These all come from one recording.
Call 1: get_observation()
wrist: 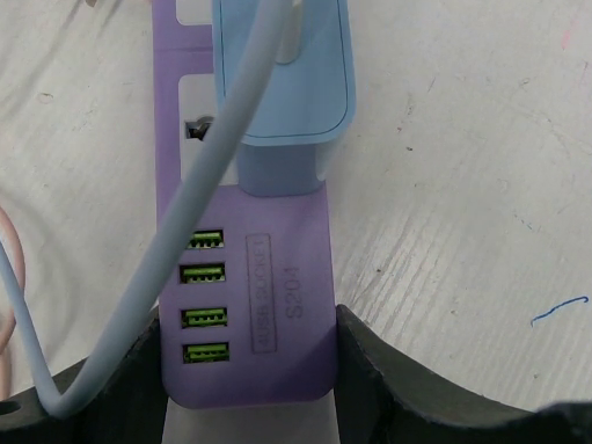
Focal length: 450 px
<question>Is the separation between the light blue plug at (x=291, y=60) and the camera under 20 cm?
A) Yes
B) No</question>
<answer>A</answer>
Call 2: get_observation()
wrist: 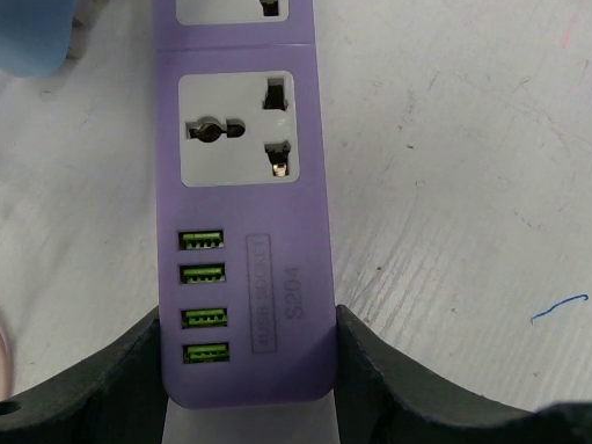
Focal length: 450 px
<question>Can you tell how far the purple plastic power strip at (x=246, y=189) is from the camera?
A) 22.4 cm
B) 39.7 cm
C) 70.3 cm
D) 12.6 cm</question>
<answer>D</answer>
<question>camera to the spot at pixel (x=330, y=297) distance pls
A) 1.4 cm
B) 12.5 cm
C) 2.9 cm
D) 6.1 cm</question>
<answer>B</answer>
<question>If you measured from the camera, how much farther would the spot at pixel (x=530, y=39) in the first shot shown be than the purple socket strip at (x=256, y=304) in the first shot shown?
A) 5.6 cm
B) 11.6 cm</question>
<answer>A</answer>
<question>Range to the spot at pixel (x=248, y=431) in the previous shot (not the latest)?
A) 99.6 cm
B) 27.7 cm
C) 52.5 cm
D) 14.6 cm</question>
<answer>D</answer>
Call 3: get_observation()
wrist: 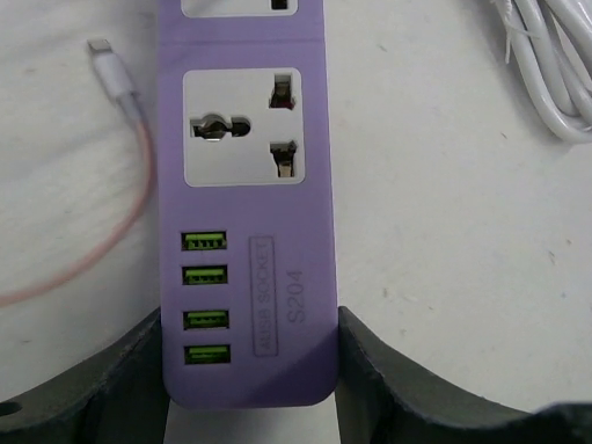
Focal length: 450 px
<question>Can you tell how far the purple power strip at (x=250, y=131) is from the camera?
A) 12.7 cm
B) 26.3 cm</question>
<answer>A</answer>
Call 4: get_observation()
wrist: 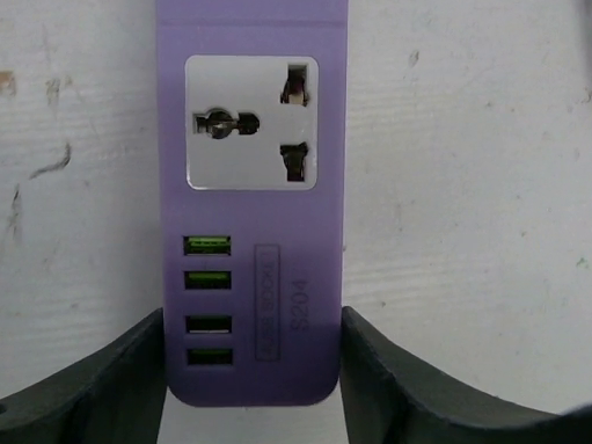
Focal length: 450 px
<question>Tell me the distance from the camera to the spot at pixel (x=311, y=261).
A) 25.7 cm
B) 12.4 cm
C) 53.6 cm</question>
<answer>B</answer>
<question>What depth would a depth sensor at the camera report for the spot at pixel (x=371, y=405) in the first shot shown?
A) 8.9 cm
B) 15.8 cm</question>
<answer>A</answer>
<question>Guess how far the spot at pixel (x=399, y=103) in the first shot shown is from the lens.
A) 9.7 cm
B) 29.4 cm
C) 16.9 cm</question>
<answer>C</answer>
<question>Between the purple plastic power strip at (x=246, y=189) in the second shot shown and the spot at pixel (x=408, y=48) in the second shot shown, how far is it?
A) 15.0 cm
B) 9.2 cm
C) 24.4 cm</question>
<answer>B</answer>
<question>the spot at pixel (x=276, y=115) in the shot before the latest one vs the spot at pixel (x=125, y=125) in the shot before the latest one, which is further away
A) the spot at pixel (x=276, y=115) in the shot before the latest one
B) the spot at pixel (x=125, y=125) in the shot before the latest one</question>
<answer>B</answer>
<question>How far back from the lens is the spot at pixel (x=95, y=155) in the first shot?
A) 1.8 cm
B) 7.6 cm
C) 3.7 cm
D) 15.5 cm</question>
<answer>D</answer>
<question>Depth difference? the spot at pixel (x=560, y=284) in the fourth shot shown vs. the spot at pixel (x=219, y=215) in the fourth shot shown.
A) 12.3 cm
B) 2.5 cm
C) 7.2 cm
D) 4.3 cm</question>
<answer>C</answer>
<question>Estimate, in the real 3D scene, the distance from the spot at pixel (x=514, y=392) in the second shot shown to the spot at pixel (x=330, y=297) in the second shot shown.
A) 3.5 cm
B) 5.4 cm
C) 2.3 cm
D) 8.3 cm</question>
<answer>D</answer>
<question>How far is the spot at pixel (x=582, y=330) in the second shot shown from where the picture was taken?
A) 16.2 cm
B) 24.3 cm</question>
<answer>A</answer>
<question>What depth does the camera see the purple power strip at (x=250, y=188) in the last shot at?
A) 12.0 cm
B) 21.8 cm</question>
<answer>A</answer>
